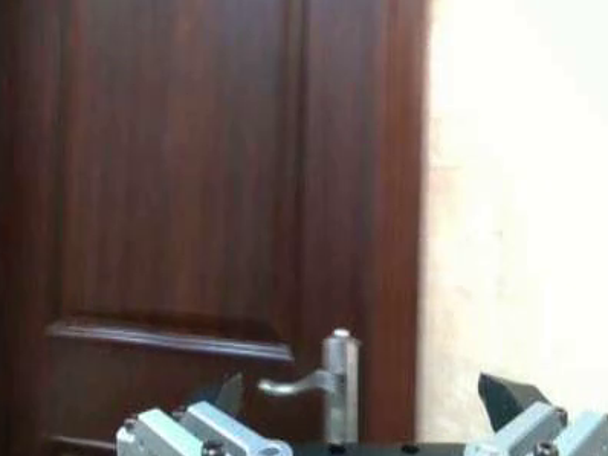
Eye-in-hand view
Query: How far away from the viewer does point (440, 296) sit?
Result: 565 millimetres
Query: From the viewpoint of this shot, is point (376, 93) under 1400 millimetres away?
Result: yes
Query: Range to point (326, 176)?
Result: 711 millimetres
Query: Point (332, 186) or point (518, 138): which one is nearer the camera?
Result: point (518, 138)
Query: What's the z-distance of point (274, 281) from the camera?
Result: 738 millimetres
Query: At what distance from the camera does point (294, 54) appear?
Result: 731 millimetres
